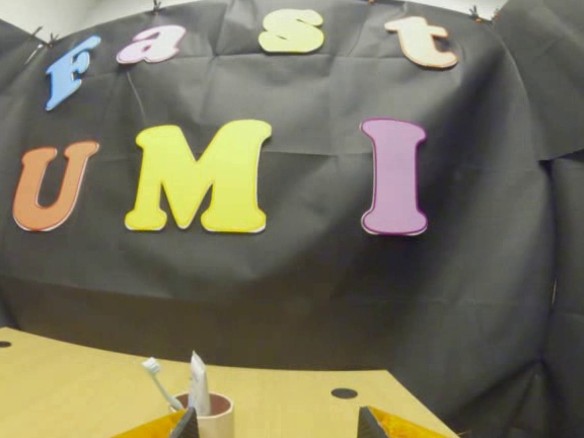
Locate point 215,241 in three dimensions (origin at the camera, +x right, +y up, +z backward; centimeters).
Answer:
(-17.4, -5.6, -72.6)

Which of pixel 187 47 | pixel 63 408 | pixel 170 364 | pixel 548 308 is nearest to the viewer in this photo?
pixel 63 408

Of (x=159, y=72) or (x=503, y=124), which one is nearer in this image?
(x=503, y=124)

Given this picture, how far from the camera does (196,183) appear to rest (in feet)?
2.474

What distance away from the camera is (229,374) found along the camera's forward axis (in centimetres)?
61.2

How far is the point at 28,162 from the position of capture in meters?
0.696

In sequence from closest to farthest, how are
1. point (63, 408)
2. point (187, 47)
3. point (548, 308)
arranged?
point (63, 408) < point (548, 308) < point (187, 47)

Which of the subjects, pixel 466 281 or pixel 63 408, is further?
pixel 466 281

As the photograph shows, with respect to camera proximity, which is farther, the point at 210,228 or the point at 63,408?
the point at 210,228

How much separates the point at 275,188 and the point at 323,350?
0.424 metres

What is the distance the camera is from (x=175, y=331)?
70.4cm

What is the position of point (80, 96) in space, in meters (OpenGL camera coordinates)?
(-0.627, 0.453, -0.776)

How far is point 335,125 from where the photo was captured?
28.75 inches

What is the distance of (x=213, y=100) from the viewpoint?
806 mm

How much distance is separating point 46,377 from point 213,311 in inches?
16.43

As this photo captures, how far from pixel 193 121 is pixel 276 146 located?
0.776ft

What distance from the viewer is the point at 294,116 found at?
0.767 metres

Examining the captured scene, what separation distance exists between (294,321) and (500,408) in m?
0.551

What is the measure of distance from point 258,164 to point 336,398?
58.4cm

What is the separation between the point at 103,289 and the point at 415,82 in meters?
0.949

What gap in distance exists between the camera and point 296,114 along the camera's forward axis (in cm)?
76.7

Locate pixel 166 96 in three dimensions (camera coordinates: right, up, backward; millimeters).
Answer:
(-330, 388, -785)

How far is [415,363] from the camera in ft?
1.963
